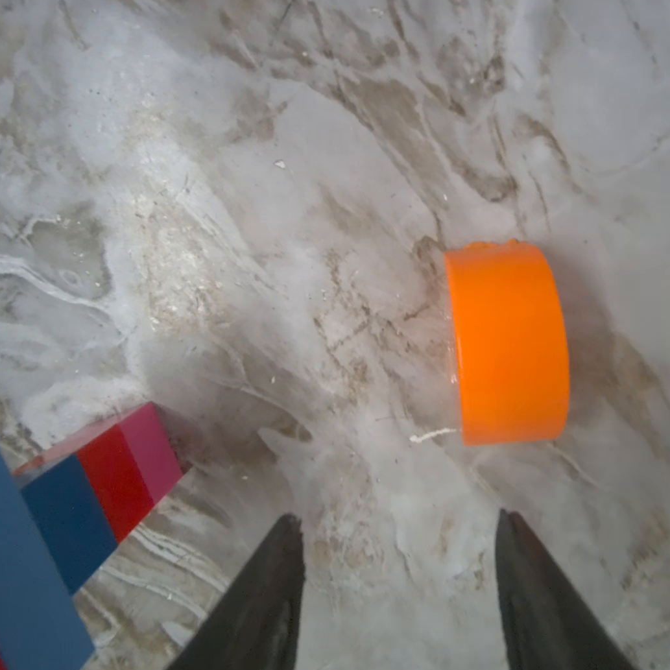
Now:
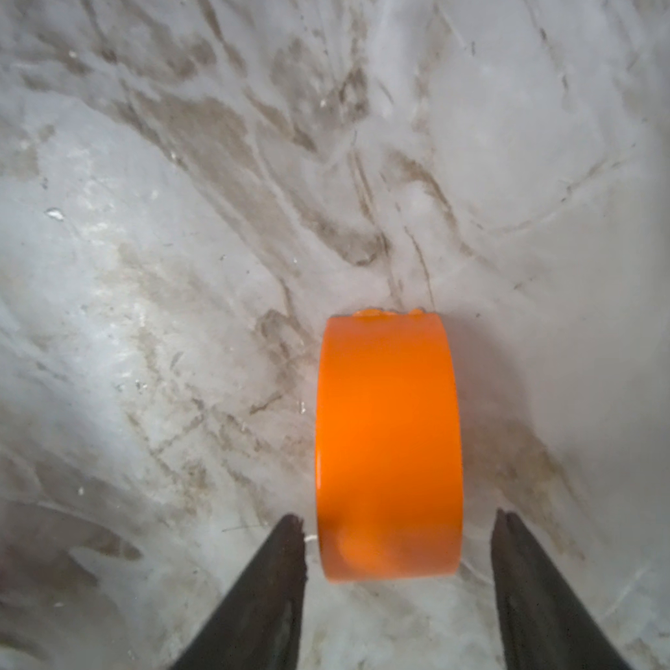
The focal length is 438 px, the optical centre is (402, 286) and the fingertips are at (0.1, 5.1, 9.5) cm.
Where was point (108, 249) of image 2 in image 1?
[314, 189]
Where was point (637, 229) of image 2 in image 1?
out of view
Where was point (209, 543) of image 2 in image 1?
[364, 431]
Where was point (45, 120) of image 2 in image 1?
[282, 99]
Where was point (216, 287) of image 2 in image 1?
[387, 218]
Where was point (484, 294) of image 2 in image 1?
[591, 224]
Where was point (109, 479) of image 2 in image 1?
[295, 371]
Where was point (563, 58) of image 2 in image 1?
[652, 41]
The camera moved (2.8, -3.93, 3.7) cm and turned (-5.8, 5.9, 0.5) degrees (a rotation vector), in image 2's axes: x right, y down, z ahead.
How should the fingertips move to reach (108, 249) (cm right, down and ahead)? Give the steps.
Same point in image 1: (314, 189)
Lens distortion: small
Corrected for the turn = (314, 189) rotated by (5.8, -5.9, -0.5) degrees = (261, 139)
Parallax in x = 261 − 108 = 153 px
Pixels from centre = 261 − 402 = -141 px
Depth = (focal length × move right − pixels from centre × move ahead) ÷ parallax = (438 × 2.8 − (-141) × 3.7) ÷ 153 = (1226.4 − (-521.7)) ÷ 153 = 1748.1 ÷ 153 = 11.4 cm
Right of the camera = (x − centre x) × depth ÷ focal length = (108 − 402) × 11.4 ÷ 438 = -7.7 cm
Down from the camera = (y − centre y) × depth ÷ focal length = (249 − 286) × 11.4 ÷ 438 = -1.0 cm
From the fingertips = (right, down, depth) − fingertips = (-7.7, -1.0, 11.4) − (0.1, 5.1, 9.5) = (-7.8, -6.1, 1.9) cm
Is that point where the fingertips would close? no
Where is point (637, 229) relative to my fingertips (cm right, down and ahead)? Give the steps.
Same point in image 1: out of view, so can't triangulate
Depth by eye ≈ 12.2 cm
Right of the camera = (x − centre x) × depth ÷ focal length = (637 − 402) × 12.2 ÷ 438 = 6.5 cm
Down from the camera = (y − centre y) × depth ÷ focal length = (229 − 286) × 12.2 ÷ 438 = -1.6 cm
From the fingertips = (right, down, depth) − fingertips = (6.5, -1.6, 12.2) − (0.1, 5.1, 9.5) = (6.4, -6.7, 2.7) cm
Is that point where the fingertips would close? no
